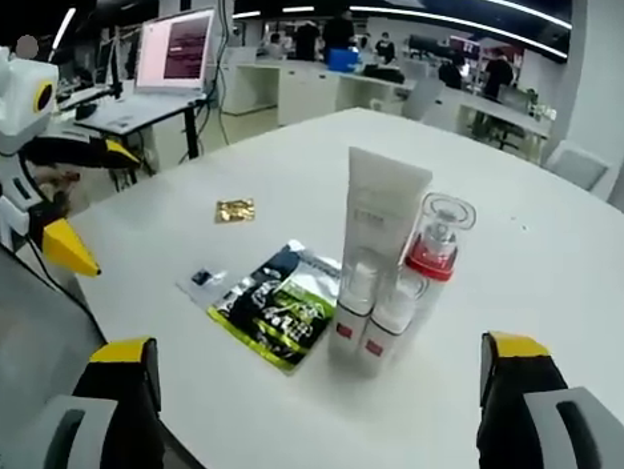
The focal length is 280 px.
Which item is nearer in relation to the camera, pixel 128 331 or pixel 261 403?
pixel 261 403

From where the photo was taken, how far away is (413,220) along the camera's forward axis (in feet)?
0.620

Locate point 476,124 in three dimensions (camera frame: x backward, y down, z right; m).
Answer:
(-2.684, -1.248, 1.915)

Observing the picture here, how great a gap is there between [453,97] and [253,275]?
7.645ft

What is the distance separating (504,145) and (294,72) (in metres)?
2.614

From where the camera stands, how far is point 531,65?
300.3 cm

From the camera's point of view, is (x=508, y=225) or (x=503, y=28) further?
(x=503, y=28)

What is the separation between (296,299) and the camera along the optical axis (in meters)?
0.315

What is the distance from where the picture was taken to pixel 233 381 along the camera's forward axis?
23.3 cm

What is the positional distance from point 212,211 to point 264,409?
33.3 cm

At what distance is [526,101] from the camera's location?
2535 millimetres

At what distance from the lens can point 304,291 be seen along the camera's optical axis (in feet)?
1.064

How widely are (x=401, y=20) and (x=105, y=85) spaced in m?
5.231

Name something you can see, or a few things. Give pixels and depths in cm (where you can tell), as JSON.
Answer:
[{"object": "clear red-collared pump bottle", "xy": [434, 244]}, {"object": "white round table", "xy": [536, 281], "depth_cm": 34.1}, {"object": "gold foil packet", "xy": [232, 211], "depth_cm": 45.5}, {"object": "monitor", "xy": [177, 52], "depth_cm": 58.1}, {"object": "black-and-green sachet", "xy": [270, 308], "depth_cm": 30.4}, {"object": "tall white tube", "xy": [378, 220], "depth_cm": 20.1}]

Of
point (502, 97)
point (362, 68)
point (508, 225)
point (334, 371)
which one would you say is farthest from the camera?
point (502, 97)

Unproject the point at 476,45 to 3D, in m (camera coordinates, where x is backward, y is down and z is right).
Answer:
(-3.396, -3.171, 2.822)

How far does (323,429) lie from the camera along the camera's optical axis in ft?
0.660

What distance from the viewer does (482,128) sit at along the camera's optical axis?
2688mm
